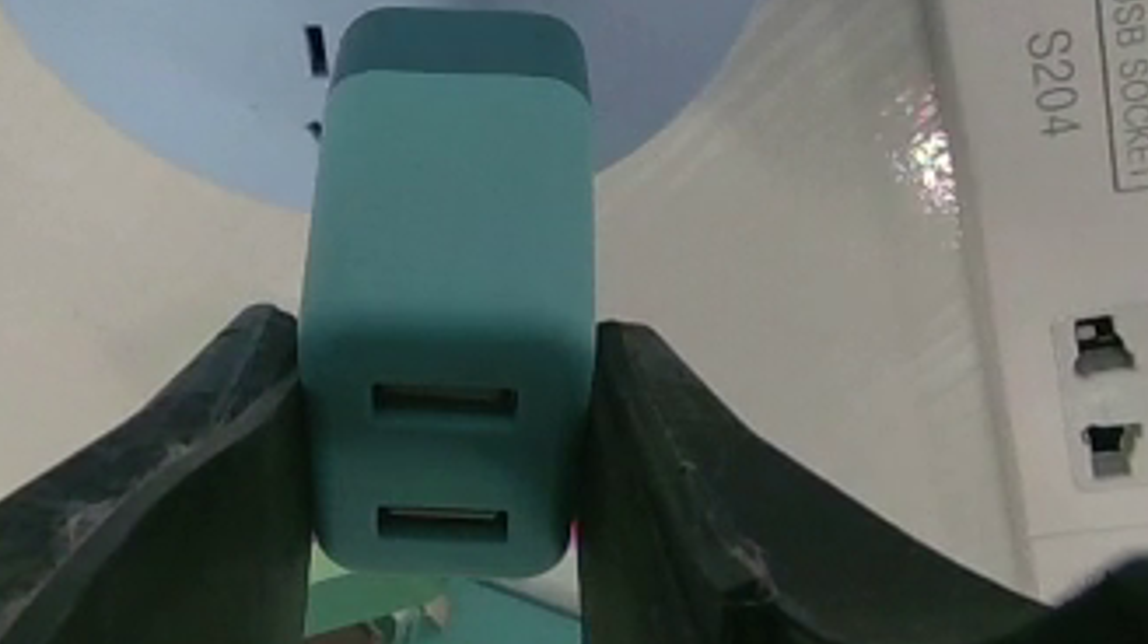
Does the teal plug near (453, 229) fit in 0.04 meters of space side to side? (yes/no) Yes
Can you tell how far the teal plug near (453, 229) is from the camera? Answer in meters. 0.122
Before I go further, how long is the teal plug near (453, 229)? Answer in meters. 0.055
